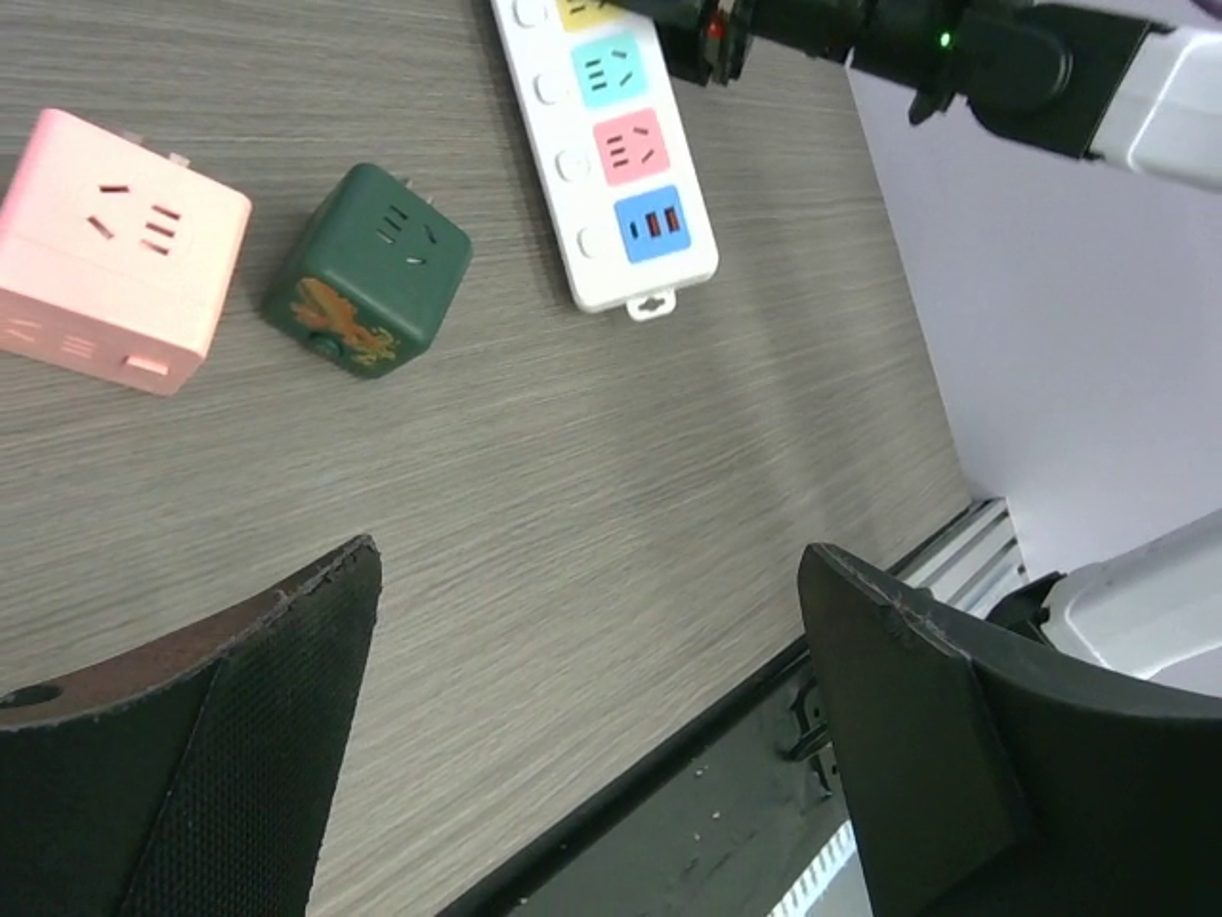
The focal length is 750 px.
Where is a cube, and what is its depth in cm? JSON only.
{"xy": [363, 291], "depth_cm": 27.1}
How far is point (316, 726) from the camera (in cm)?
11.4
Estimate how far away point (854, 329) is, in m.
0.616
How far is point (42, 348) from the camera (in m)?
0.237
